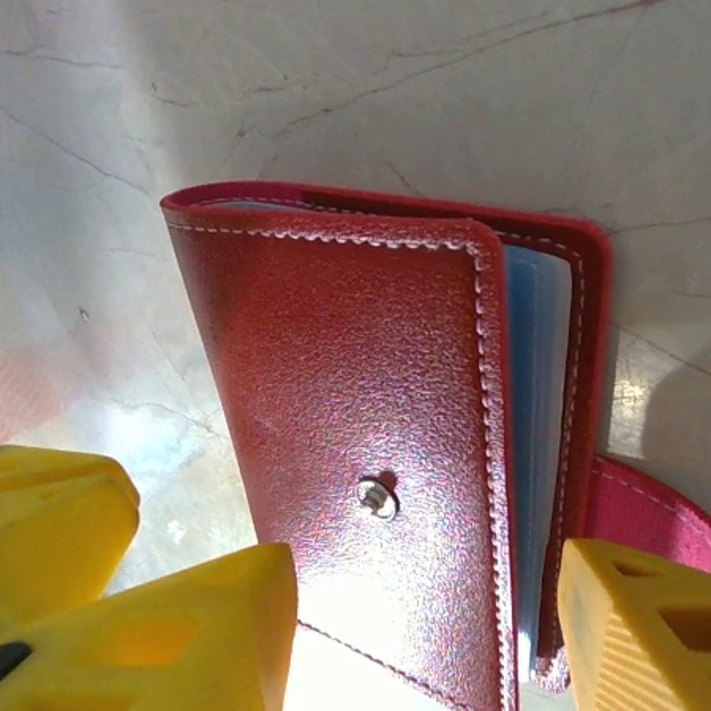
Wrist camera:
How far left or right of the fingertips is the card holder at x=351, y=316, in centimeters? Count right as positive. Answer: -1.1
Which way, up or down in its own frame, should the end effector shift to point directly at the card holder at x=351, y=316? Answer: up
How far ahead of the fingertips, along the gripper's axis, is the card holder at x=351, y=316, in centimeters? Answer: 1.9
